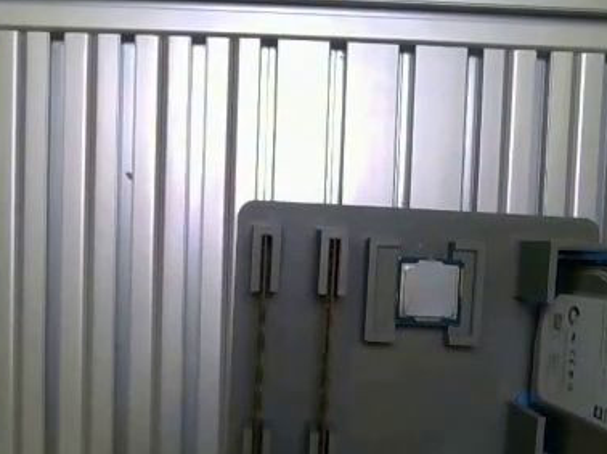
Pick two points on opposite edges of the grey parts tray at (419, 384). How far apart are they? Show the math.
Real span ≈ 16.9 cm
Opposite edges: (232, 368), (527, 381)
Apparent span = √((527 - 232)² + (381 - 368)²) = 295 px
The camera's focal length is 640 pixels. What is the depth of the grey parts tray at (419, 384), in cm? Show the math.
Depth = focal length · real span / apparent span = 640 · 16.9 / 295 = 36.7 cm
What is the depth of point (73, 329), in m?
0.363
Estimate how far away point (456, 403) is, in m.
0.363
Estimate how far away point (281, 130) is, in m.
0.359
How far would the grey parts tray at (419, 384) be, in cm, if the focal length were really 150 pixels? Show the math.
Depth = focal length · real span / apparent span = 150 · 16.9 / 295 = 8.6 cm
